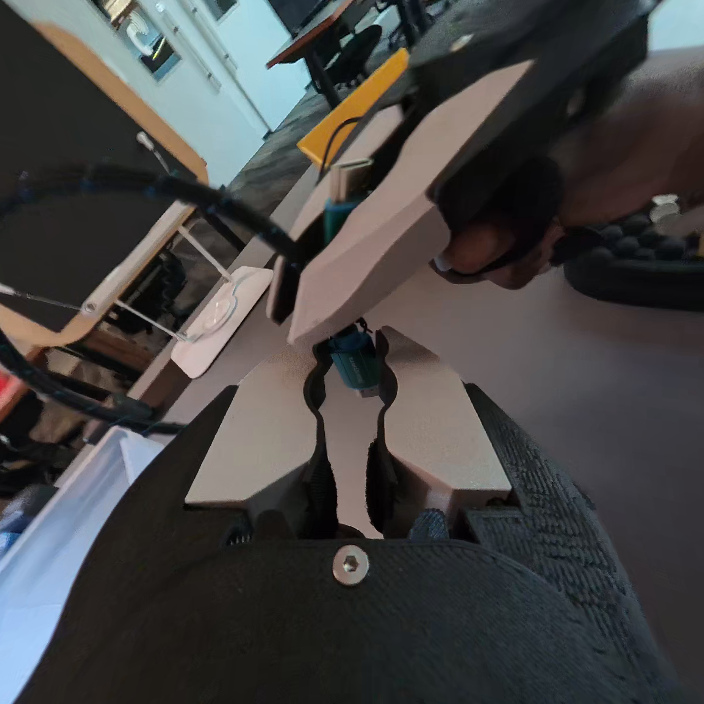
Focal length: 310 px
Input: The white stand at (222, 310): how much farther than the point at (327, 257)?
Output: 46.4 cm
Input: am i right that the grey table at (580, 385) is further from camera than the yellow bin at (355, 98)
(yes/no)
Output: No
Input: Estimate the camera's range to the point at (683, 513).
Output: 15.0 cm
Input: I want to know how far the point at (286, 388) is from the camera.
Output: 9.2 cm
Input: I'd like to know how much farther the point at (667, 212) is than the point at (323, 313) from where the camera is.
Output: 6.7 cm
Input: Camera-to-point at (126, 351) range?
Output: 238.7 cm
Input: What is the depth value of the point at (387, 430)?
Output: 7.8 cm
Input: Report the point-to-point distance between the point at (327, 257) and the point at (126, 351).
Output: 288.8 cm
